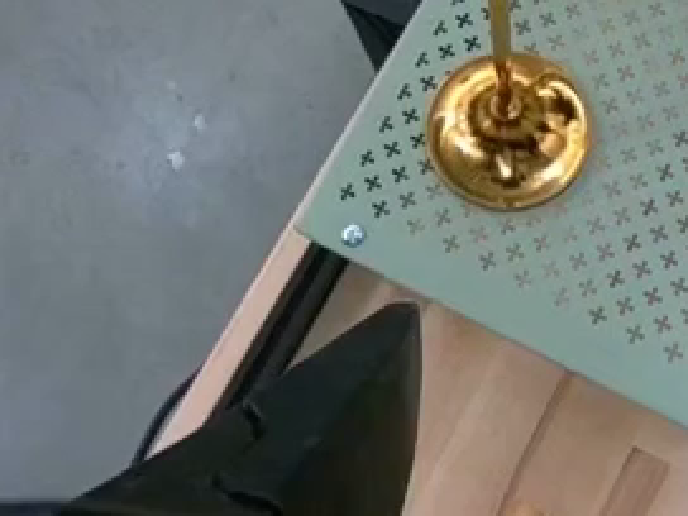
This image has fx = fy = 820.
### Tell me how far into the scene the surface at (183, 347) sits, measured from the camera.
136.9 centimeters, roughly.

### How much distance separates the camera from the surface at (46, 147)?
Close to 148.9 centimeters.

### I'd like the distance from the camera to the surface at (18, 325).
Around 144.3 centimeters.

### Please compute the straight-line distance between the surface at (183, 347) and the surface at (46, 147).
Close to 42.6 centimeters.

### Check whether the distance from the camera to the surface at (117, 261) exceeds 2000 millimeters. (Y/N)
N

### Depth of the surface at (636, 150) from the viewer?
About 31.7 centimeters from the camera.

